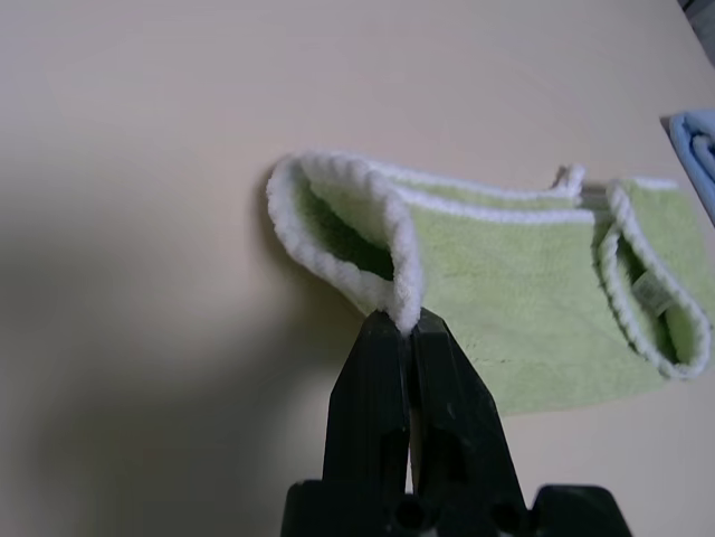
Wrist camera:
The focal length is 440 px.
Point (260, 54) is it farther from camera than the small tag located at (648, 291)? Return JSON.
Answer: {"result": false}
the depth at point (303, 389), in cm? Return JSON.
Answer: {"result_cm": 14.5}
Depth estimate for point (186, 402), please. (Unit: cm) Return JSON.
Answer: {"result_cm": 12.5}
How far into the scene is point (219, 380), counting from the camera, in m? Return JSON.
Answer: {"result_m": 0.132}
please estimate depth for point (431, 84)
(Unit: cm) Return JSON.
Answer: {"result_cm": 24.1}
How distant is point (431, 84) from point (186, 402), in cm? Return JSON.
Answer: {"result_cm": 20.4}
